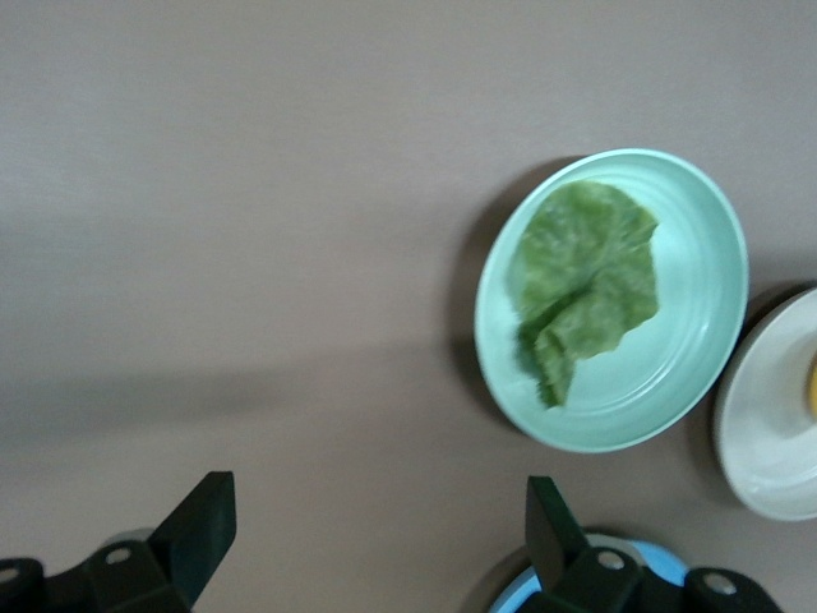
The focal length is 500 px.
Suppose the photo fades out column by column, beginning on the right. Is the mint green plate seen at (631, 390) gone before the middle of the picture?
Yes
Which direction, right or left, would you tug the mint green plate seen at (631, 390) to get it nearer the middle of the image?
Left
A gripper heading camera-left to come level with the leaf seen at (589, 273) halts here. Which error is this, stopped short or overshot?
Overshot
